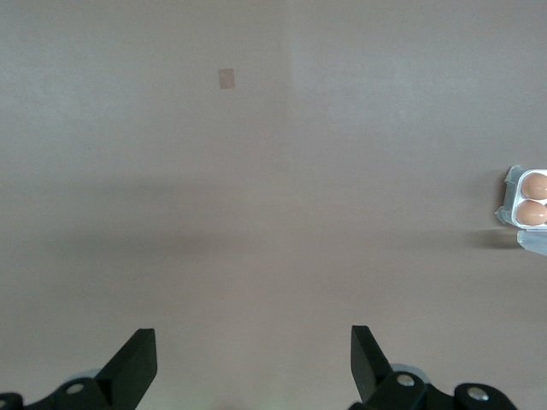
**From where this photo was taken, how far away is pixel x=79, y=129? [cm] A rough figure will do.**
53

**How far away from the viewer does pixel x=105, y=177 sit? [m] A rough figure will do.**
0.55

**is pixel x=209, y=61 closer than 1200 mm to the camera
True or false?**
True

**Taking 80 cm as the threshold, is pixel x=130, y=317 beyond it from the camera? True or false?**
False

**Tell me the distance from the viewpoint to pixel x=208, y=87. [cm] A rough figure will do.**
52

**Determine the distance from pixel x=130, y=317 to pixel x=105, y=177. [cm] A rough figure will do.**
26

